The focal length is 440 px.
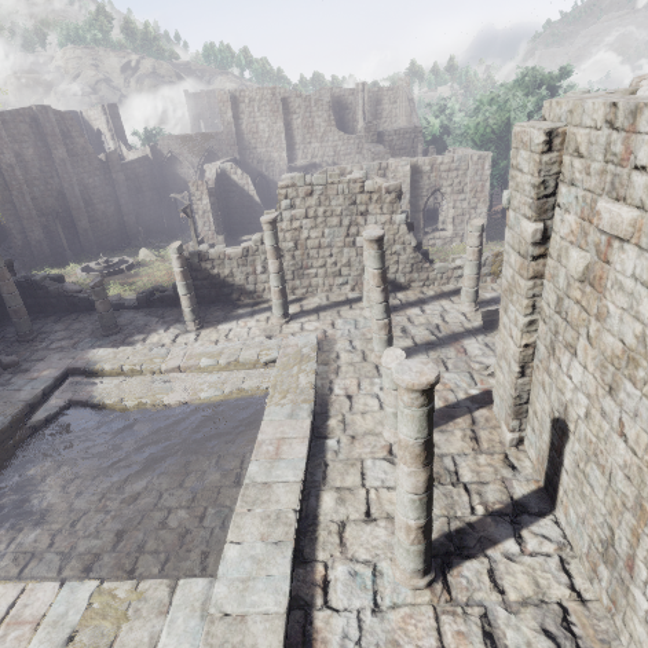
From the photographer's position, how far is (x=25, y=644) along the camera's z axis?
6.35 metres

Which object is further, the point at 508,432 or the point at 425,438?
the point at 508,432

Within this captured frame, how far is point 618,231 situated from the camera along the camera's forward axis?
5711 mm

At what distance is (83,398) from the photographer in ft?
45.0

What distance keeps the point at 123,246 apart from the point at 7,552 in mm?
39425

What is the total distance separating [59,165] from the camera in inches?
1488

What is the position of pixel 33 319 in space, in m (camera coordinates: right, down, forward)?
(-12.81, -0.16, 19.36)

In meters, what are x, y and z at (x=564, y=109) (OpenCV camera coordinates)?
(3.72, -3.31, 6.95)

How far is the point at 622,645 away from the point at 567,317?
4.85 meters

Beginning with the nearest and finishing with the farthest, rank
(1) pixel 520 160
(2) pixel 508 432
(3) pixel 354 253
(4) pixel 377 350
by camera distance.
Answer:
1. (1) pixel 520 160
2. (2) pixel 508 432
3. (4) pixel 377 350
4. (3) pixel 354 253

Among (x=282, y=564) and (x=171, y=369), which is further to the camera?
(x=171, y=369)

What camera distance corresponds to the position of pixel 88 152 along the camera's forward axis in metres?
40.2

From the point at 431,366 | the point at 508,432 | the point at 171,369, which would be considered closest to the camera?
the point at 431,366

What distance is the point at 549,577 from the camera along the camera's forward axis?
7144 mm

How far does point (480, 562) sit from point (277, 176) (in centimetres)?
4515

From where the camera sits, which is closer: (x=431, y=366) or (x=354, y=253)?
(x=431, y=366)

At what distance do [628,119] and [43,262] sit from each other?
4248 cm

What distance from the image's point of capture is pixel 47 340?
17.5m

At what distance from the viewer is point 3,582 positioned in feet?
24.0

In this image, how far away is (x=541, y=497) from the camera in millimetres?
8568

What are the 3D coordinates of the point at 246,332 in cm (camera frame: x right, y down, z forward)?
(-289, 33, 1644)

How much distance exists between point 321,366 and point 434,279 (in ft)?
25.6

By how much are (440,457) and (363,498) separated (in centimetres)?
208
